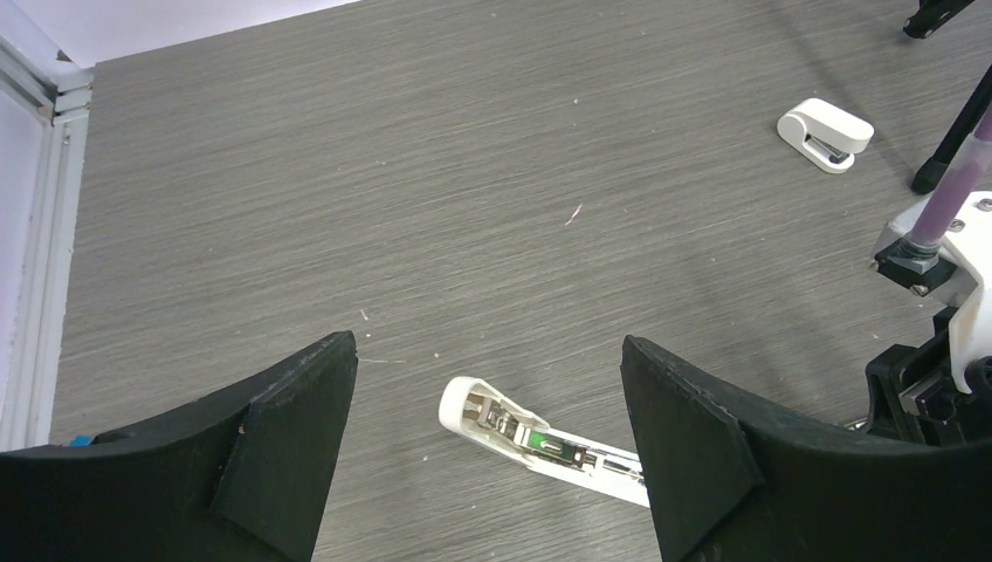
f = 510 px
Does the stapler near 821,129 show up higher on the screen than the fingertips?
Yes.
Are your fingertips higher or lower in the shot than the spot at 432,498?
Higher.
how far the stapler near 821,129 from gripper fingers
390 mm.
